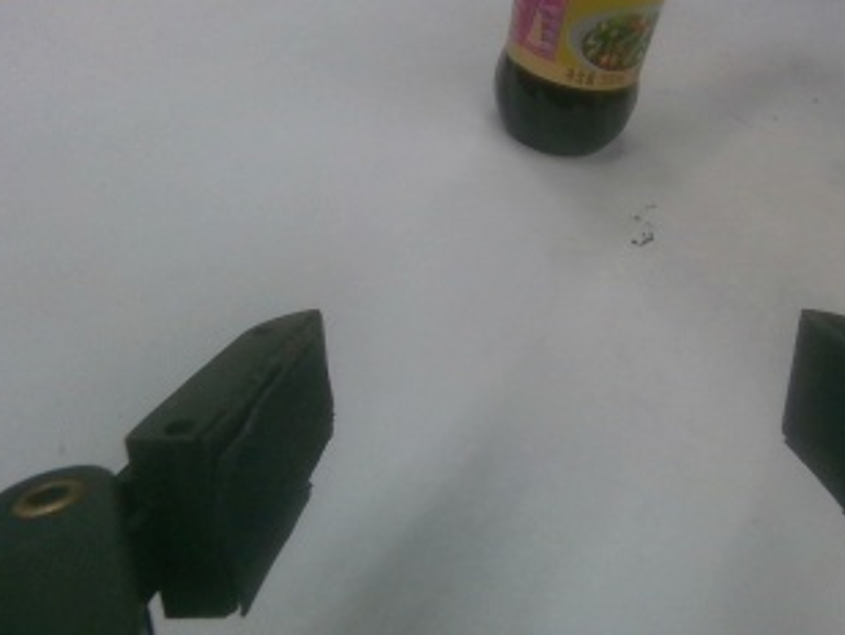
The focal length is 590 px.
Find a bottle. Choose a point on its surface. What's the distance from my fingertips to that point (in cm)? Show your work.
Where the fingertips would meet: pixel (554, 340), depth: about 11.2 cm
Bottle: pixel (583, 26), depth: about 22.5 cm
Ahead = object depth - fingertip depth = 22.5 - 11.2 = 11.3 cm
Right of the fingertips: about 2.2 cm
Down from the fingertips: about -11.3 cm
Straight-line distance = sqrt(ahead^2 + right^2 + down^2) = sqrt(11.3^2 + 2.2^2 + (-11.3)^2) = 16.1 cm
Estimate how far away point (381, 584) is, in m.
0.140
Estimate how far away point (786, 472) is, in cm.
18.0
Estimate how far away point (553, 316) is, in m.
0.207
